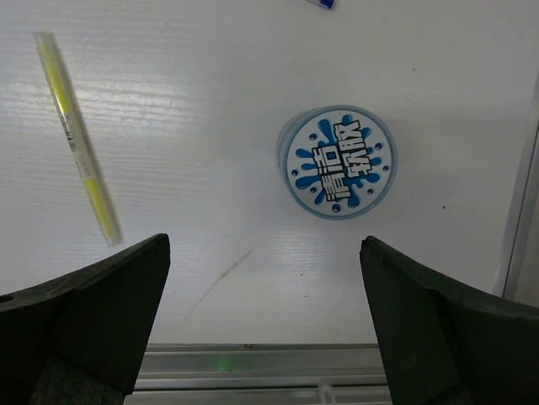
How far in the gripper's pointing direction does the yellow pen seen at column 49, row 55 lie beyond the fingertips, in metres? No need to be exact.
Estimated 0.13 metres.
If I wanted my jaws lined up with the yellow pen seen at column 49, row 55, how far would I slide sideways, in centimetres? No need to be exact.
Looks like 15 centimetres left.
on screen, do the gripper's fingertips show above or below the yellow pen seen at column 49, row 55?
The gripper's fingertips appear below the yellow pen seen at column 49, row 55 in the picture.
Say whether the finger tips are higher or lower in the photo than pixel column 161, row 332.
In the photo, the finger tips appear higher than pixel column 161, row 332.
